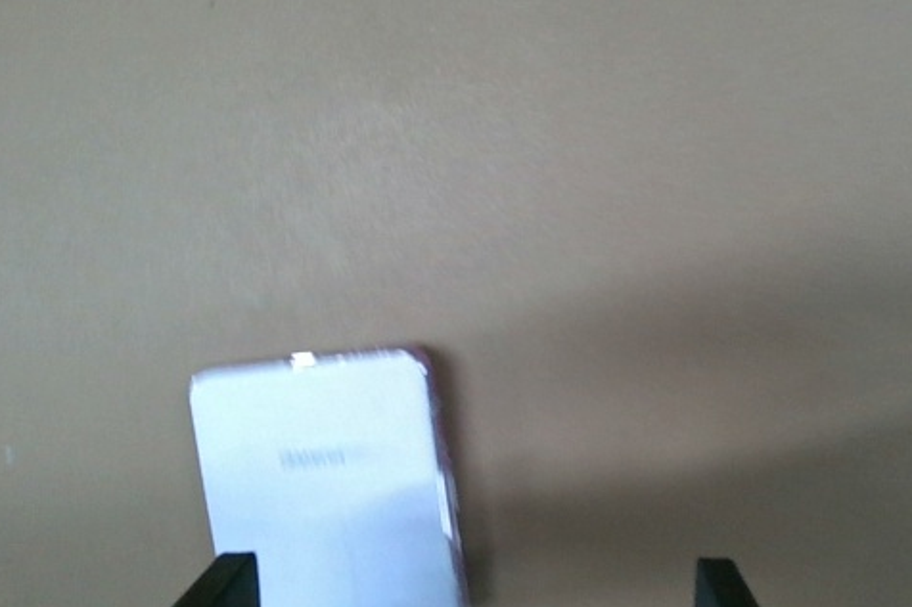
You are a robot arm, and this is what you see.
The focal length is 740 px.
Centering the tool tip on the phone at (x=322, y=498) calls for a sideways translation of 2.1 inches to the left.
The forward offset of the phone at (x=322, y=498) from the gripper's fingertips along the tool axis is 2.4 inches.
